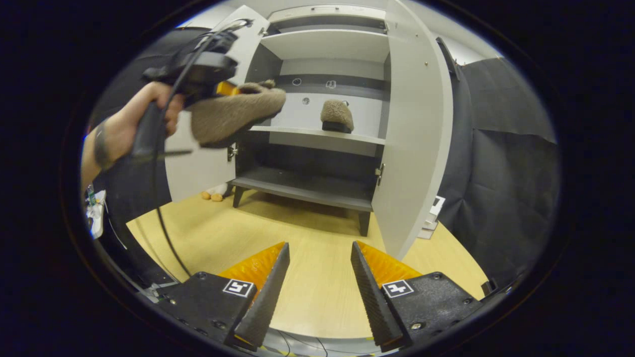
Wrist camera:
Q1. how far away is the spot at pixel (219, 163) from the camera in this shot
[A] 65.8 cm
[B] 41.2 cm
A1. [B] 41.2 cm

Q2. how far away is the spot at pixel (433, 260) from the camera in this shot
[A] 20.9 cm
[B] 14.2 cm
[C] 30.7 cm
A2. [C] 30.7 cm

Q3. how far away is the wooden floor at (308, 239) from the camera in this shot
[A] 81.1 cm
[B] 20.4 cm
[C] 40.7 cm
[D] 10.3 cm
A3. [C] 40.7 cm

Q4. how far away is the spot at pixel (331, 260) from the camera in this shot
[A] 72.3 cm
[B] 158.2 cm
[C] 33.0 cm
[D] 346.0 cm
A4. [C] 33.0 cm

